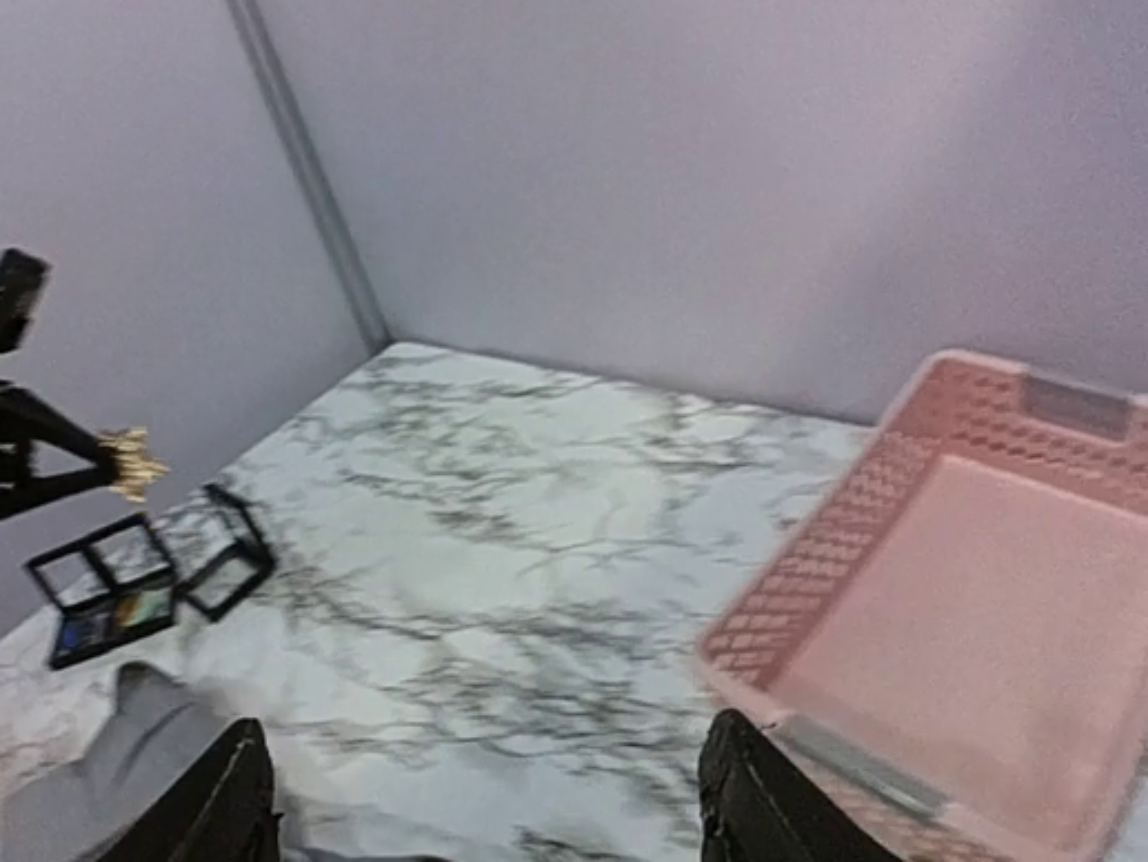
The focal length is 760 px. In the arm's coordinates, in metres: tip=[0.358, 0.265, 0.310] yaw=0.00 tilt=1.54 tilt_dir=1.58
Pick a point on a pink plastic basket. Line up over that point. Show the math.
Pink plastic basket: pixel (953, 645)
Going straight down, the gripper lands: below the image
Gap right in the image ≈ 0.182 m
Gap up in the image ≈ 0.177 m
Image right, in the arm's axes = (cos(yaw), sin(yaw)) = (cos(0.00), sin(0.00)) = (1.000, 0.000)
Image up, in the arm's axes = (-sin(yaw), cos(yaw)) = (0.000, 1.000)
Move = gap right × image right + gap up × image up = 0.182 × (1.000, 0.000) + 0.177 × (0.000, 1.000) = (0.182, 0.177) m
Target = tip + move = (0.358, 0.265) + (0.182, 0.177) = (0.540, 0.442) m
Distance to move = √(0.182² + 0.177²) = 0.254 m
Lined up to begin with (within 0.02 m)? 0.254 ≥ 0.02, so no
